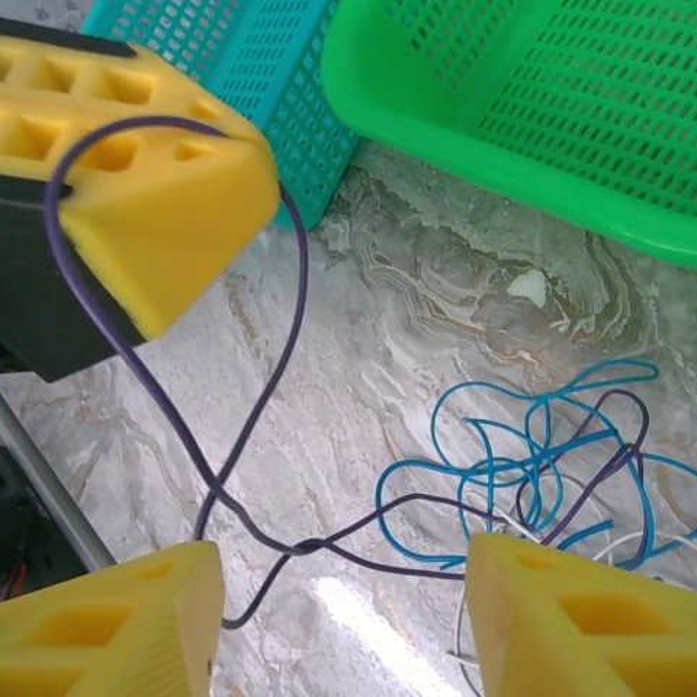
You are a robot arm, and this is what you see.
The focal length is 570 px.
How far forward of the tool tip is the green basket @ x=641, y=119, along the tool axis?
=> 0.234 m in the pointing direction.
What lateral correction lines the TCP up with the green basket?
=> Just about 0.152 m right.
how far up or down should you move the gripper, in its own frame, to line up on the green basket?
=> Looks like 0.056 m up.
